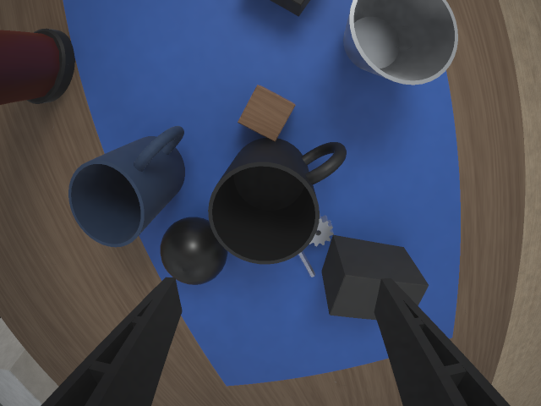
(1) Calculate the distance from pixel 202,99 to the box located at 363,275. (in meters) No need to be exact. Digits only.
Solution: 0.23
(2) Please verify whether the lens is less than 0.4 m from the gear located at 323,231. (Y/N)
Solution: Y
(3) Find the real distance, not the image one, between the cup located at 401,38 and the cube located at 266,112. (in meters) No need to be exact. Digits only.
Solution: 0.15
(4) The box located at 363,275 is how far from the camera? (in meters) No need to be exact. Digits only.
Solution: 0.26
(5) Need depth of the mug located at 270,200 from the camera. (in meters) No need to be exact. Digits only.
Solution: 0.31
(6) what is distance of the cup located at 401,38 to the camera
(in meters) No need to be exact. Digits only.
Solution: 0.24
